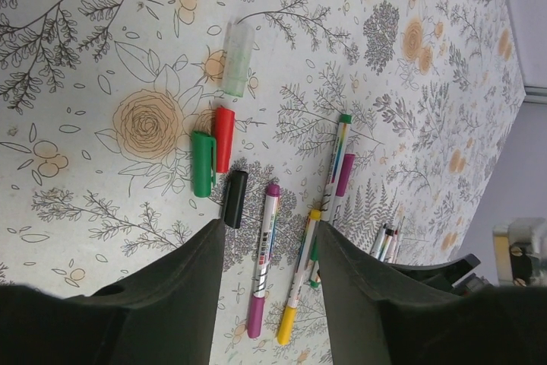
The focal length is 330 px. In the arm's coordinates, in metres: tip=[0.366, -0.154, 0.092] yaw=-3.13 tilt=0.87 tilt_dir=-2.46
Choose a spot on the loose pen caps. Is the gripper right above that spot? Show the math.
Loose pen caps: pixel (203, 164)
Where the gripper would land: (183, 178)
Error right in the picture: about 0.010 m
Error up in the picture: about 0.010 m
Picture right, in the arm's axes = (cos(yaw), sin(yaw)) = (cos(-3.13), sin(-3.13)) = (-1.000, -0.012)
Picture up, in the arm's axes = (-sin(yaw), cos(yaw)) = (0.012, -1.000)
Move = error right * picture right + error up * picture up = 0.010 * (-1.000, -0.012) + 0.010 * (0.012, -1.000) = (-0.010, -0.010) m
Target = tip + move = (0.366, -0.154) + (-0.010, -0.010) = (0.356, -0.164) m
Length of the move = sqrt((-0.010)^2 + (-0.010)^2) = 0.014 m
Lined up (within 0.02 m)? 0.014 < 0.02, so yes
